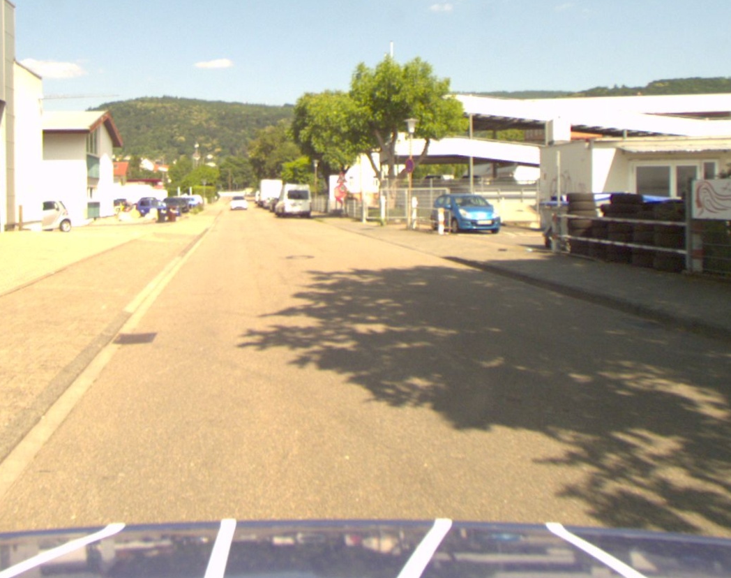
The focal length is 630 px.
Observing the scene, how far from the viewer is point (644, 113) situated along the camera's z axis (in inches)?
1829

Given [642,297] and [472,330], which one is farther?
[642,297]

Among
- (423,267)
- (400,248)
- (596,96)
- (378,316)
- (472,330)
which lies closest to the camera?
(472,330)

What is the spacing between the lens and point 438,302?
9.96 meters

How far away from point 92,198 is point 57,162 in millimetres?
3007

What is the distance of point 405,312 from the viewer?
30.1 feet

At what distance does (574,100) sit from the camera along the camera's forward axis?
165 ft

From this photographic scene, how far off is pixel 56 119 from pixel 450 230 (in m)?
24.1

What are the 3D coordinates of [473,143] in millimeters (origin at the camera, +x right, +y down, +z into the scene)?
(7070, -10278, 46013)

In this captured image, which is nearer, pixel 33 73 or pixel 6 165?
pixel 6 165

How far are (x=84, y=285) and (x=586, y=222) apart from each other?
1062 centimetres

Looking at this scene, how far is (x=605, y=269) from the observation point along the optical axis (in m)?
13.3

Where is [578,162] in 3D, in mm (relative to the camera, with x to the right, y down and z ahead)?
(7370, -4684, 24737)

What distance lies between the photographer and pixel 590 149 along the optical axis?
2347cm

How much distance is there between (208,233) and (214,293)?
18.1m

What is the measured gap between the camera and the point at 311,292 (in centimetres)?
1075

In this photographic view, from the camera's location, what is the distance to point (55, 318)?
26.4ft

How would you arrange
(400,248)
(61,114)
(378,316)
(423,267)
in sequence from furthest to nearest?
1. (61,114)
2. (400,248)
3. (423,267)
4. (378,316)

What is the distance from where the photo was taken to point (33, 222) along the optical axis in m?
23.5

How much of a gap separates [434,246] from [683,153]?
9.62 m

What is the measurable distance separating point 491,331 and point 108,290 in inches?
250

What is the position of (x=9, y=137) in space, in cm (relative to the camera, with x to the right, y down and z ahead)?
(-1292, -539, 2051)
